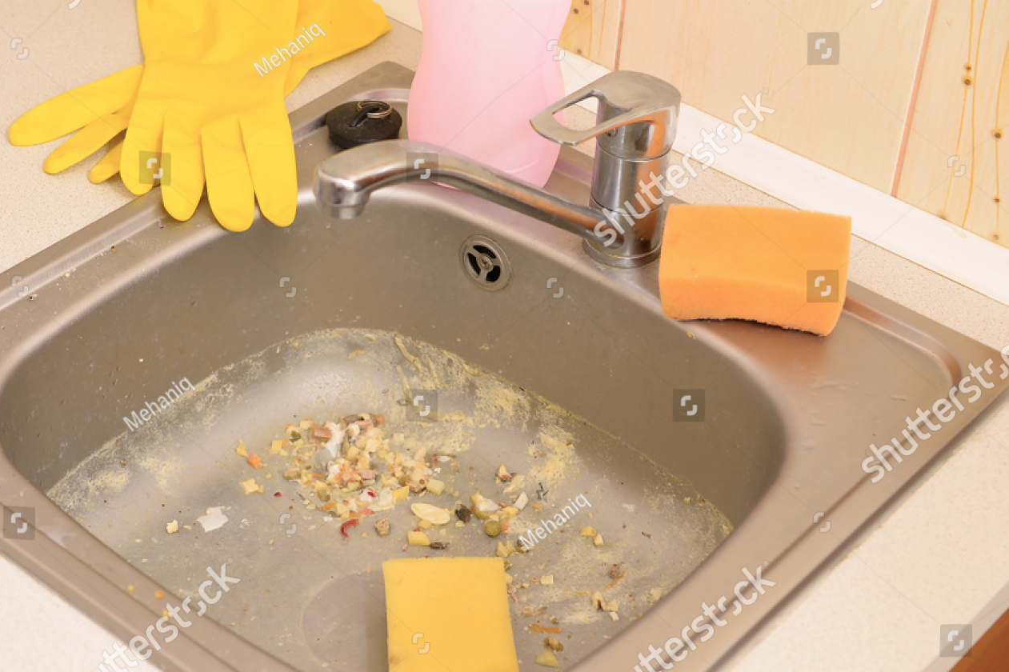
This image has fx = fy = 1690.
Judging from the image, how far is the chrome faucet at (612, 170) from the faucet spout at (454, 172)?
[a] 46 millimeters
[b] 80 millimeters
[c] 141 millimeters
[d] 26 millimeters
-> [b] 80 millimeters
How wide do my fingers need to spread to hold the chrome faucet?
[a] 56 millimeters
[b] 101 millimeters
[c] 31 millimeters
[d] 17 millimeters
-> [a] 56 millimeters
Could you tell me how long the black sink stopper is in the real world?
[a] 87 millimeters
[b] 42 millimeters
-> [b] 42 millimeters
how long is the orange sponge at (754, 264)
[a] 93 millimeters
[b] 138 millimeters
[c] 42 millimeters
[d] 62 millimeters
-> [a] 93 millimeters
